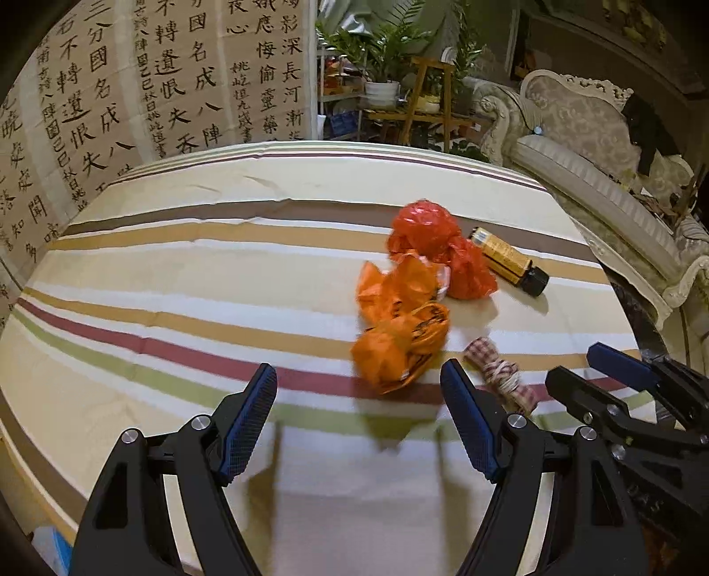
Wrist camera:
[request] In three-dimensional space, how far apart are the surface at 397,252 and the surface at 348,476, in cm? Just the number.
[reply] 14.7
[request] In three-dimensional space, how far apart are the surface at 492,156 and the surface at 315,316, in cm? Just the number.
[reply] 167.4
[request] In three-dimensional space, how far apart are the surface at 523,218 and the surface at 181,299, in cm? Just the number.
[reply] 33.5
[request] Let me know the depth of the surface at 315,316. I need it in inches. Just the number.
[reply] 6.5
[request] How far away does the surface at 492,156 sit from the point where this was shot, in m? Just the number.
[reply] 1.330
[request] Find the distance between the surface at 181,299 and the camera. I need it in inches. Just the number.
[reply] 6.5
